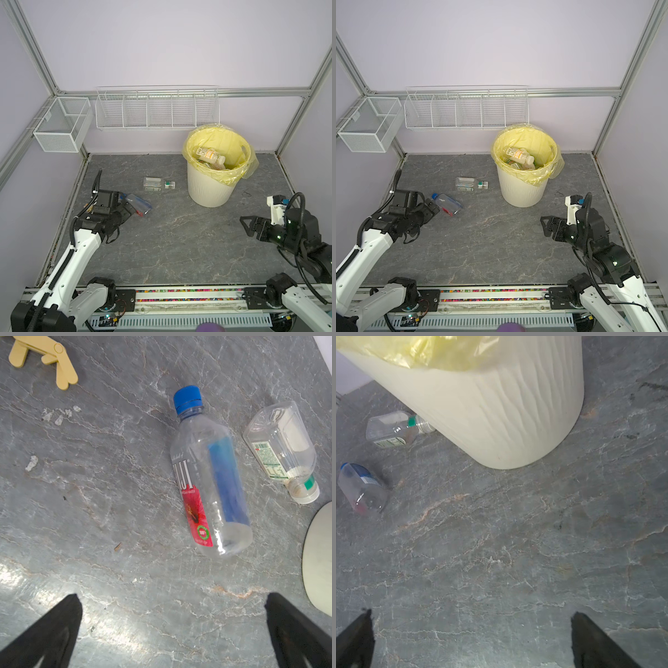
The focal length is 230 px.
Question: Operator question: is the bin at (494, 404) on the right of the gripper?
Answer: yes

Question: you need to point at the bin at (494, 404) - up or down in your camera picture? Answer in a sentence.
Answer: Nudge it up.

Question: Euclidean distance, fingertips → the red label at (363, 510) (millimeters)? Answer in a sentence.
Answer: The red label at (363, 510) is 448 millimeters away.

